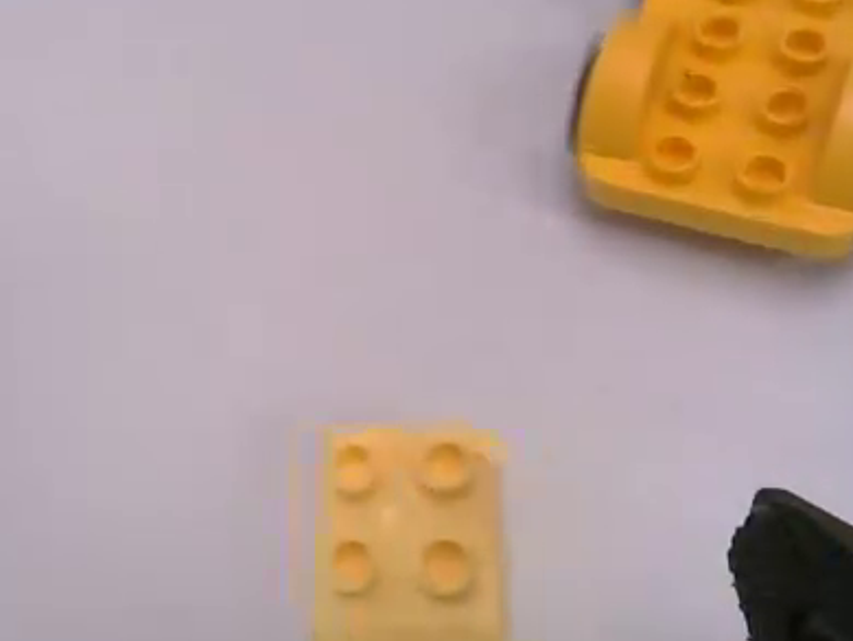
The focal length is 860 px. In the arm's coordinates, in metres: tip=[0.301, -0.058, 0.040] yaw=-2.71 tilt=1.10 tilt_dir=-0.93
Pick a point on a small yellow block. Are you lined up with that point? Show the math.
Small yellow block: pixel (412, 585)
Where the gripper would land if lowered straight down: (425, 605)
Gap right in the image ≈ -0.002 m
Gap up in the image ≈ 0.003 m
Image right, in the arm's axes = (cos(yaw), sin(yaw)) = (cos(-2.71), sin(-2.71)) = (-0.908, -0.418)
Image up, in the arm's axes = (-sin(yaw), cos(yaw)) = (0.418, -0.908)
Move = gap right * image right + gap up * image up = -0.002 * (-0.908, -0.418) + 0.003 * (0.418, -0.908) = (0.003, -0.002) m
Goal = tip + move = (0.301, -0.058) + (0.003, -0.002) = (0.304, -0.060) m
Distance to move = sqrt(0.003^2 + (-0.002)^2) = 0.004 m
Lined up (within 0.02 m)? 0.004 < 0.02, so yes
